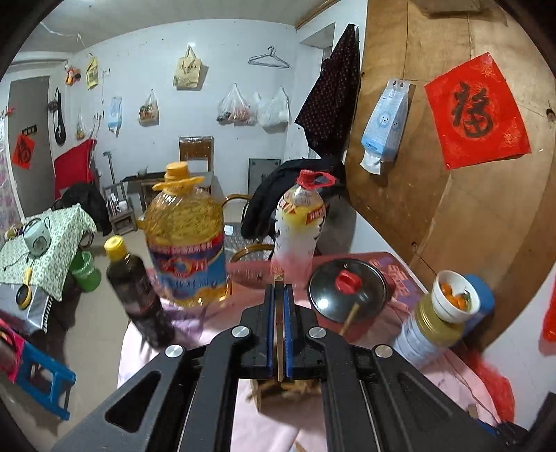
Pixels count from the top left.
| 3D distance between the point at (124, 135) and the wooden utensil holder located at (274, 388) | 2580 mm |
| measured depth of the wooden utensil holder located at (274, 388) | 253 mm |
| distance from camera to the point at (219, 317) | 456 mm |
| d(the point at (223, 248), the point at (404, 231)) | 684 mm |
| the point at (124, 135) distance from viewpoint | 1692 mm |
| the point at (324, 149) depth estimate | 1107 mm |
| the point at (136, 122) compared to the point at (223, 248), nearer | The point at (223, 248) |
